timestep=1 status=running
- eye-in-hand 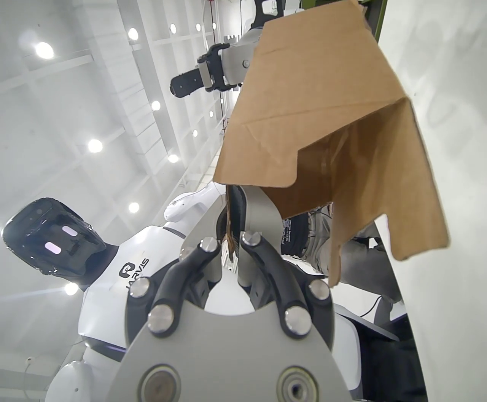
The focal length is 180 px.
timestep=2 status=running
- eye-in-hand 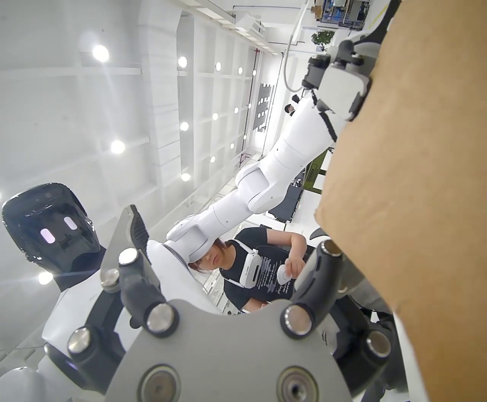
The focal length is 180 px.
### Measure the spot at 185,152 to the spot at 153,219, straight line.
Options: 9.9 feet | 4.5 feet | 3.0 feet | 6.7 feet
6.7 feet

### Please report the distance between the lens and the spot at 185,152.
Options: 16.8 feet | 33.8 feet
16.8 feet

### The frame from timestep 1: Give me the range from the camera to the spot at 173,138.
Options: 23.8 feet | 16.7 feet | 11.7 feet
16.7 feet

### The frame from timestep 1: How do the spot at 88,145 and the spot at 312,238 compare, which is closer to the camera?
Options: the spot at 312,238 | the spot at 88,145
the spot at 312,238

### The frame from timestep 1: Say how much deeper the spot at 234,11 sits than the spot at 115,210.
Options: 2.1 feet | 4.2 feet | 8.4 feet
4.2 feet

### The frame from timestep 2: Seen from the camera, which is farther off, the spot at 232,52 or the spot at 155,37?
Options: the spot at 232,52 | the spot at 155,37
the spot at 232,52

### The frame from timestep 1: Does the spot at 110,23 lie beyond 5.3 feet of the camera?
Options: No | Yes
Yes

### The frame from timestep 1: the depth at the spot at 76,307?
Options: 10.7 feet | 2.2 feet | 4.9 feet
10.7 feet

